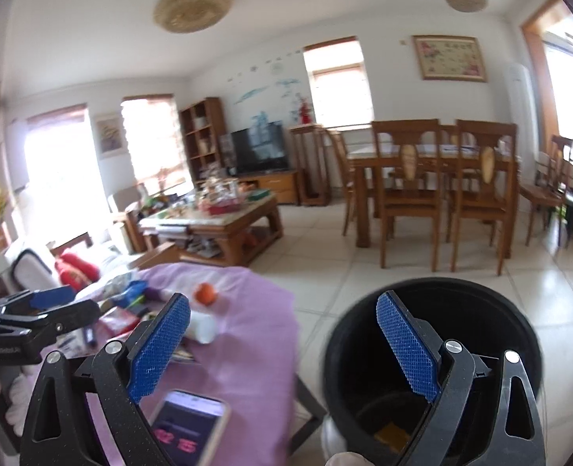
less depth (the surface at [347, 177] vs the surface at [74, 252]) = the surface at [74, 252]
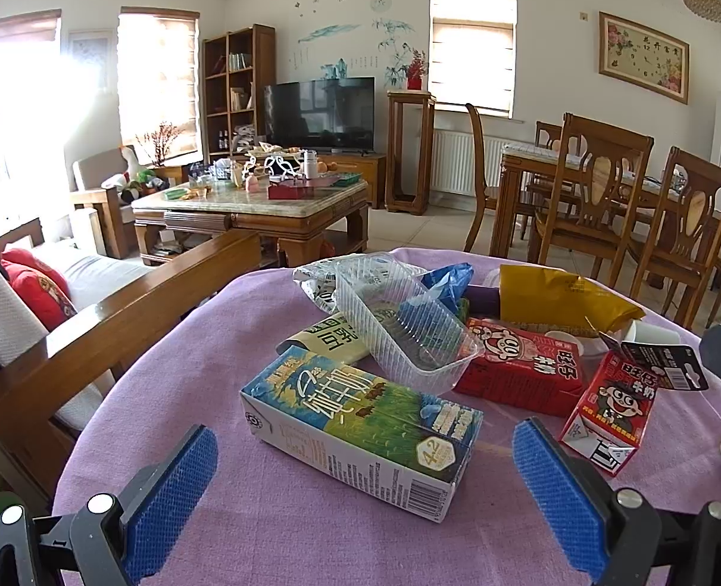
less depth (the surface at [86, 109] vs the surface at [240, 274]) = the surface at [240, 274]
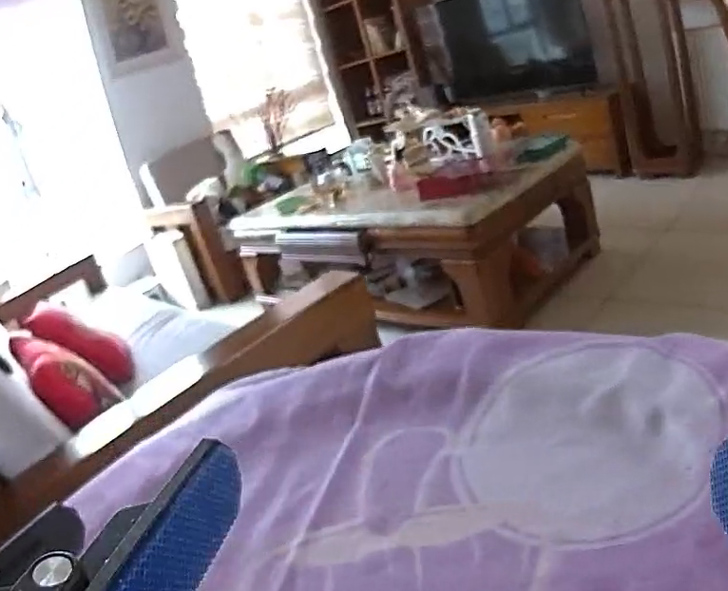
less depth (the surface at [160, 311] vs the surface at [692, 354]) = the surface at [692, 354]
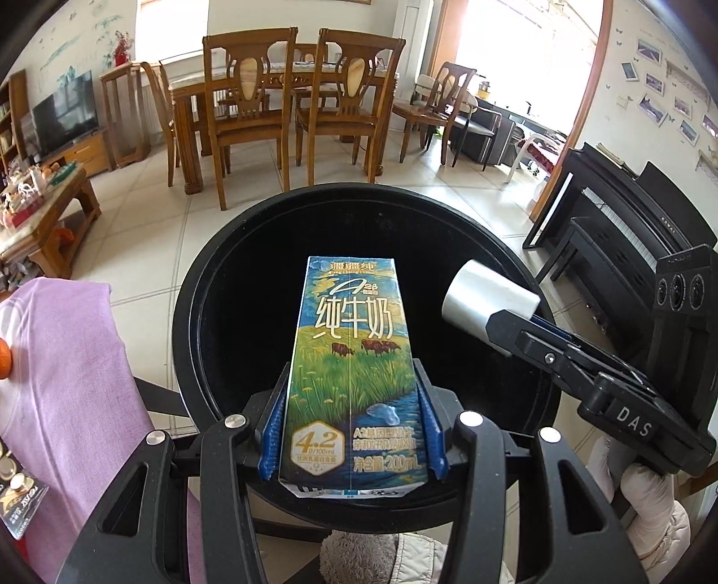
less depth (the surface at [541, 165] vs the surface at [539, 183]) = the surface at [541, 165]
